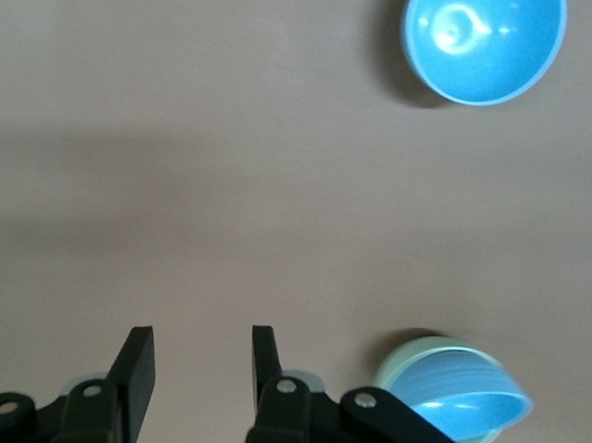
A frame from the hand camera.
Q1. how far to strafe and how far to raise or lower to aim at the blue bowl at (486, 11)
(in mm)
A1. right 241; up 195

Q2. Would the gripper still be short of the blue bowl at (486, 11) after advancing 510 millimetres in the direction it points? (Y/N)
A2. N.

